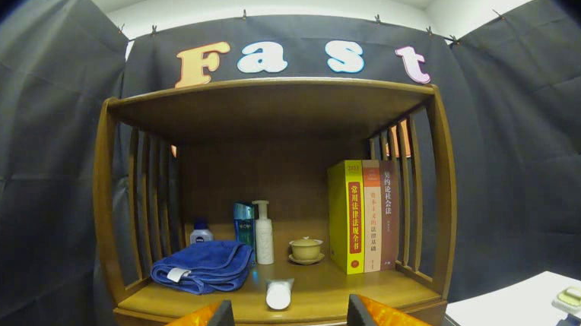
Operator: What's the front-to-back distance from the point at (481,199) to the point at (156,58), relative to the camera? In centimetres, please. Just the number.
Robot: 22.1
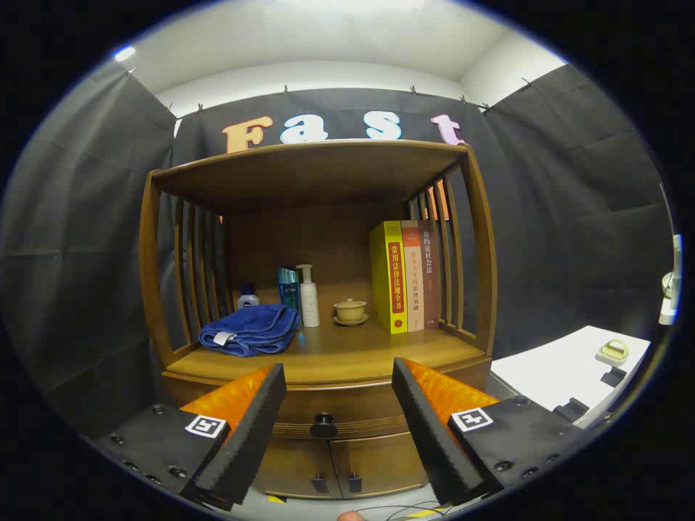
Operator: What's the front-to-back distance from the drawer at (334,408) to the plush cloth towel at (250,329), relative to the camera? In centimetres, please. Just the number.
Robot: 12.0
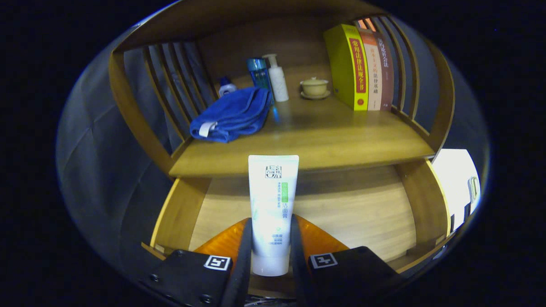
Operator: What's the front-to-back distance from the white tube at (273,209) to the open drawer at (353,213), relative to the camera? In centimetres, please. Just the number.
Robot: 13.2
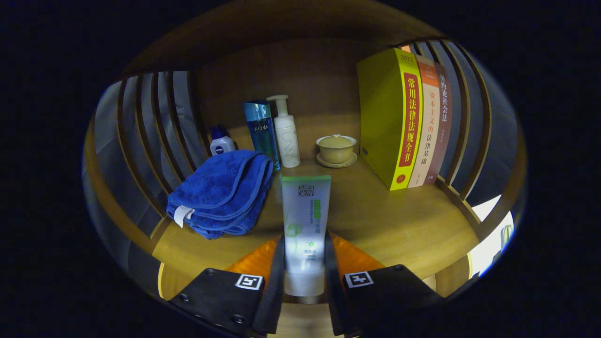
Operator: What's the front-to-back distance from the wooden countertop at (399,225) to the point at (290,113), relative to the camera? In centimetres, please. Just the number.
Robot: 15.2
